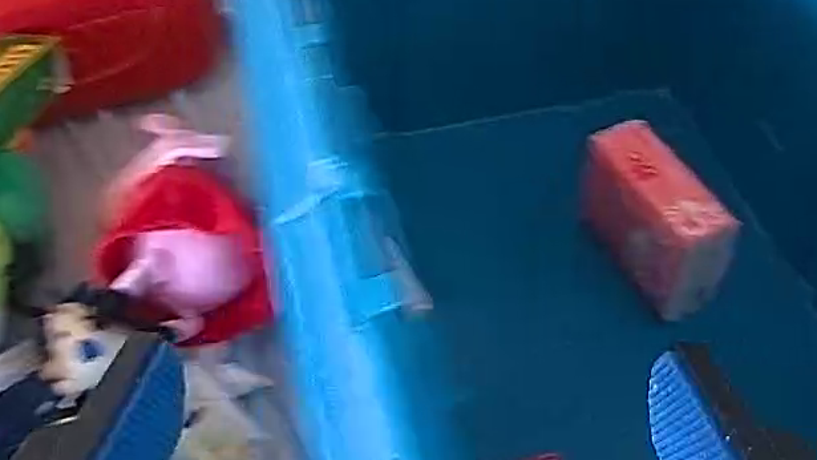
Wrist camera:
**Question:** Point to a red box.
**Answer:** (659, 222)

